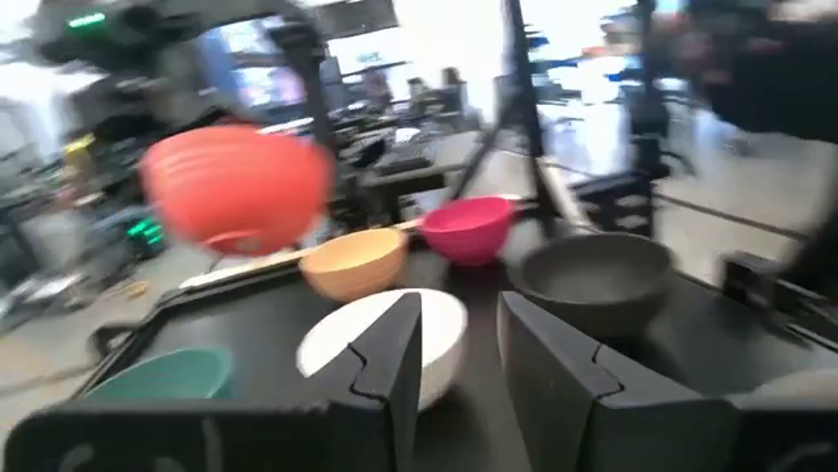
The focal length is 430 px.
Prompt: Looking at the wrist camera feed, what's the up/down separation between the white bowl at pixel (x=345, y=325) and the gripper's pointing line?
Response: 6.8 in down.

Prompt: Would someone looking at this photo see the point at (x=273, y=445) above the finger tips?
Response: No.

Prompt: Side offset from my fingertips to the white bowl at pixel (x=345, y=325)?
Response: 3.5 in left.

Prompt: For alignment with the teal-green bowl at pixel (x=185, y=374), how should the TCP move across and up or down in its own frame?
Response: 10.1 in left and 8.8 in down.

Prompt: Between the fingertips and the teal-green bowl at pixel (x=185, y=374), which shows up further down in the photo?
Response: The teal-green bowl at pixel (x=185, y=374).

